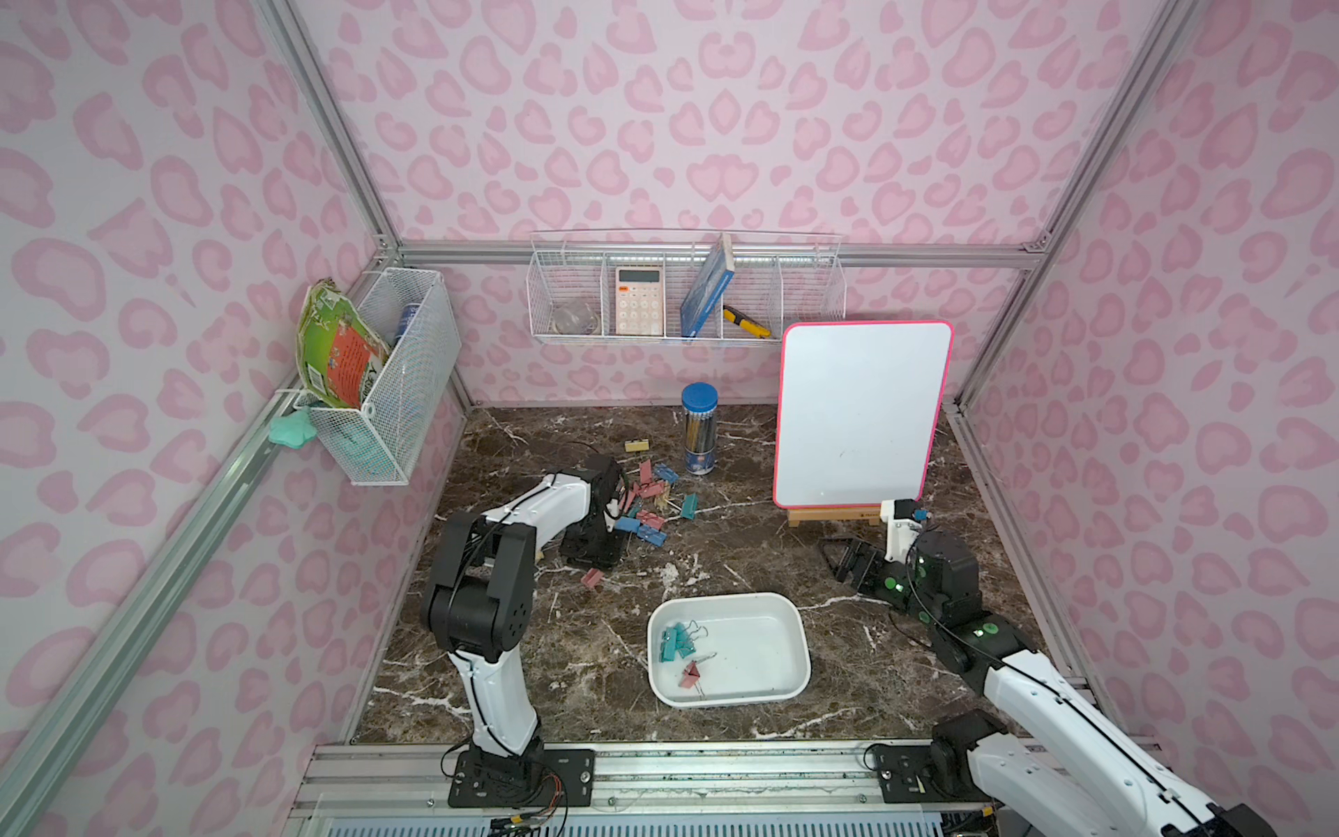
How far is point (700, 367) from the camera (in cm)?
120.3
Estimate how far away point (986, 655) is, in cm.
56.3
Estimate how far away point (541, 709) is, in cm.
81.3
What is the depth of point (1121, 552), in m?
0.832
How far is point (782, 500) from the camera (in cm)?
98.2
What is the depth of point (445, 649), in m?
0.533
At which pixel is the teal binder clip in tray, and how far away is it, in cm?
(674, 639), 86.3 cm
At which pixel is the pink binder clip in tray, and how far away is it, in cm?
(691, 673), 80.4 cm
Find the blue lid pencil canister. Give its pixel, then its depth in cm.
(699, 400), 97.1 cm
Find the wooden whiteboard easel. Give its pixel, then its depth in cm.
(810, 514), 98.7 cm
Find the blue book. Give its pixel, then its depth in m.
(700, 307), 0.920 m
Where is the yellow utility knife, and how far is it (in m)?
(755, 328), 0.982 m
